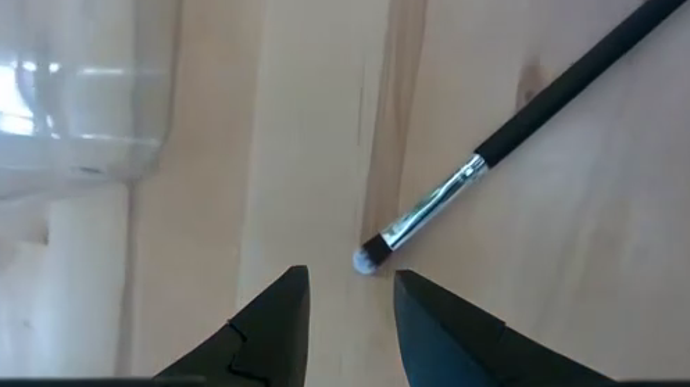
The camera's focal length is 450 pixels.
vertical aim offset for the thin brush at pixel [546, 111], gripper frame: up: 0.036 metres
the thin brush at pixel [546, 111] distance from lens: 0.138 metres
the thin brush at pixel [546, 111] side-to-side offset: right: 0.062 metres
